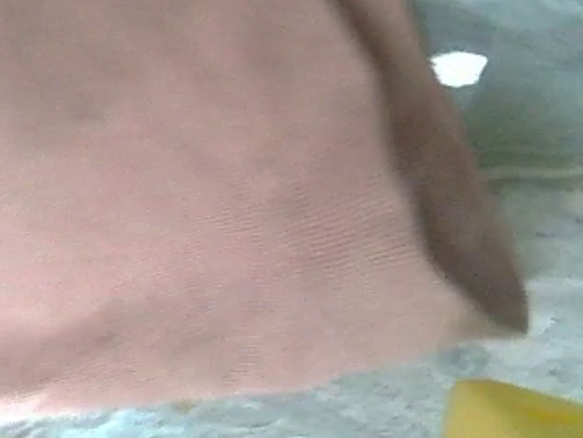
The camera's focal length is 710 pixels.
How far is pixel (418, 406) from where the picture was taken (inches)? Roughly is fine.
6 inches
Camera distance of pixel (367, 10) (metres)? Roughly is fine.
0.09 metres
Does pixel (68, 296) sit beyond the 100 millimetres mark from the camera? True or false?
true
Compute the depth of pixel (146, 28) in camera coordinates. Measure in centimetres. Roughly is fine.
10 centimetres
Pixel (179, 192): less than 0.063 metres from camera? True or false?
false
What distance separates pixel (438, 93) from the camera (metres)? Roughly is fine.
0.10 metres
